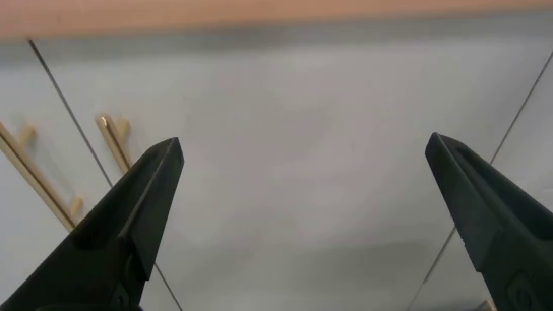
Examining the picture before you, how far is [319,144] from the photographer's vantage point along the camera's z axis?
0.999 ft

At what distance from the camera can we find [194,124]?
0.27m

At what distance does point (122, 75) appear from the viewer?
235 millimetres

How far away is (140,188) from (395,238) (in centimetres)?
41.0

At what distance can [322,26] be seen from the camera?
0.23m

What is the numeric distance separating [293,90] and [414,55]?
0.311 feet

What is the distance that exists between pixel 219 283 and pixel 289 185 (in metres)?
0.23

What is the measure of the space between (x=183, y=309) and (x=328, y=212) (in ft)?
1.06

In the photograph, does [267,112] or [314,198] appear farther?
[314,198]

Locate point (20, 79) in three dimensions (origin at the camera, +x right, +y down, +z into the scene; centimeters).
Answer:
(-17.5, -5.2, 22.8)

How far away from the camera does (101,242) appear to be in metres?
0.09

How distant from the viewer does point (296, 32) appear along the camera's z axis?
0.739 ft

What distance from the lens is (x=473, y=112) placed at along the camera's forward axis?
296 mm

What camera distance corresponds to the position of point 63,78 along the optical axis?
0.23 m

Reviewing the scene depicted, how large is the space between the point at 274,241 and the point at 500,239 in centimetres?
34.6

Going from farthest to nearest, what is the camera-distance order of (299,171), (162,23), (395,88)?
(299,171), (395,88), (162,23)

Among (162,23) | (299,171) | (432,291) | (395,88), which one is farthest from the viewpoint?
(432,291)

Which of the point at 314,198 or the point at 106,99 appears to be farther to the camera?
the point at 314,198

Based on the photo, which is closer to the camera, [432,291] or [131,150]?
[131,150]

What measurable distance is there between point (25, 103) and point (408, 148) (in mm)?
322

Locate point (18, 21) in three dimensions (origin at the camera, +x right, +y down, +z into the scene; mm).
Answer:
(-152, -79, 197)

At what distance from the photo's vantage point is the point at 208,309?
0.55m

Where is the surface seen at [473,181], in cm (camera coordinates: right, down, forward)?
(6.2, 0.8, 10.2)
